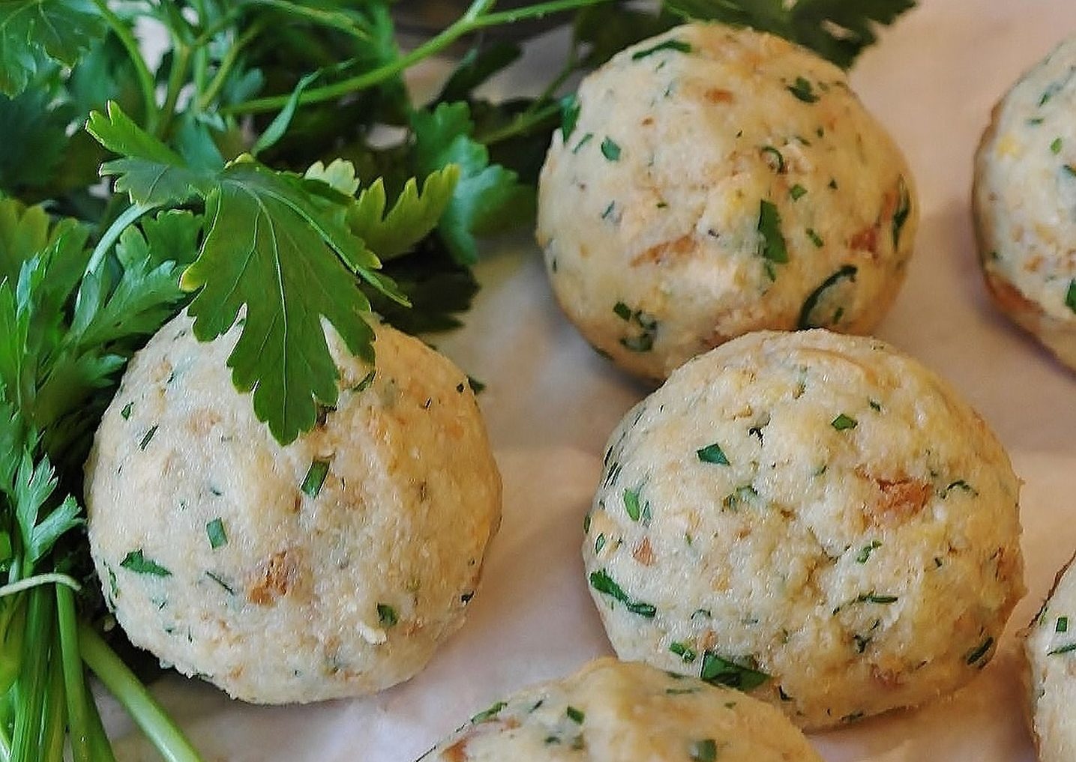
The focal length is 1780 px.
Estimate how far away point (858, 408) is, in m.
0.242
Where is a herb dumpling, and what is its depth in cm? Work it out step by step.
Position in the image: (806, 527)
Edges: (596, 494), (1022, 566)
Size in pixels = √((1022 − 596)² + (566 − 494)²) = 432 px
Real size ≈ 5.9 cm
Depth = focal length × real size ÷ size in pixels = 1780 × 5.9 ÷ 432 = 24.3 cm
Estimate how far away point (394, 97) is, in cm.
31.0
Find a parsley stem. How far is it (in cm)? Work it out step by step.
Position in the image: (73, 675)
Edges: (61, 585), (82, 761)
Size in pixels = √((82 − 61)² + (761 − 585)²) = 177 px
Real size ≈ 2.5 cm
Depth = focal length × real size ÷ size in pixels = 1780 × 2.5 ÷ 177 = 25.1 cm
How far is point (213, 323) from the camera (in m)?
0.228
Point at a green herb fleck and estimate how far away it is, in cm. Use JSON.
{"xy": [729, 673], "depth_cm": 24.2}
